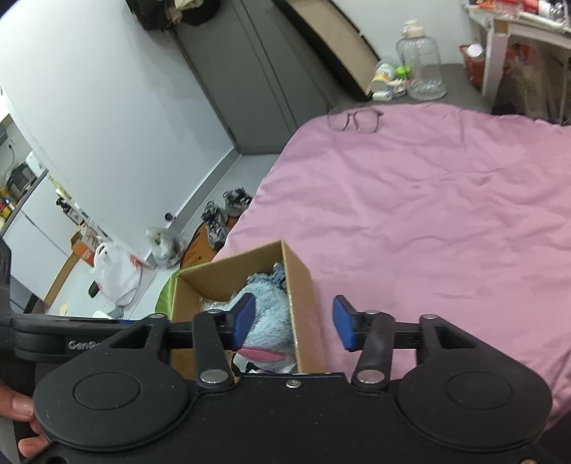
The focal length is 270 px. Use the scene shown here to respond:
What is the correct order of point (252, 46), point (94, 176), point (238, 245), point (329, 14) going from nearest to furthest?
1. point (238, 245)
2. point (329, 14)
3. point (94, 176)
4. point (252, 46)

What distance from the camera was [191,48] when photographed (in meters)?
1.12

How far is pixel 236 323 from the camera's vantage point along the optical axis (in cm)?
9.7

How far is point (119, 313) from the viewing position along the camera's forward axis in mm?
1135

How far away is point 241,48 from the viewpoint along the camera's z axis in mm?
1046

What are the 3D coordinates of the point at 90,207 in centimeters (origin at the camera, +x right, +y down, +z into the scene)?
(-93.5, -13.0, 96.0)

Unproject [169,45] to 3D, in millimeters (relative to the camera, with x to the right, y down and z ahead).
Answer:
(-680, -1045, 1065)

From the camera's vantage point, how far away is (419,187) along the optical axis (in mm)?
383

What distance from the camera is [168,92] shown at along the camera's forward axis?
1164 millimetres

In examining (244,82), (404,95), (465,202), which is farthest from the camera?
(244,82)

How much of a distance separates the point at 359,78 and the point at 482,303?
70.2cm

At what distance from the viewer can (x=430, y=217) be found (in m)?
0.34

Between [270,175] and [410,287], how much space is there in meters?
0.37

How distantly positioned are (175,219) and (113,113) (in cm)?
66.0

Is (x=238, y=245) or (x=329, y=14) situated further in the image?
(x=329, y=14)

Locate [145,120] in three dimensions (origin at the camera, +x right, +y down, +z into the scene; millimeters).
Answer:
(-742, -577, 1101)

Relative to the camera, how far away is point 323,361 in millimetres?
256

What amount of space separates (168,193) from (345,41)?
1118 mm

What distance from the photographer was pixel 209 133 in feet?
4.82

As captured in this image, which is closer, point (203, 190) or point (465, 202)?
point (465, 202)

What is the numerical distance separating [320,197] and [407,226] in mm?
161

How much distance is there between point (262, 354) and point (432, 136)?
474 mm

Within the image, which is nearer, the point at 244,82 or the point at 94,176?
the point at 94,176
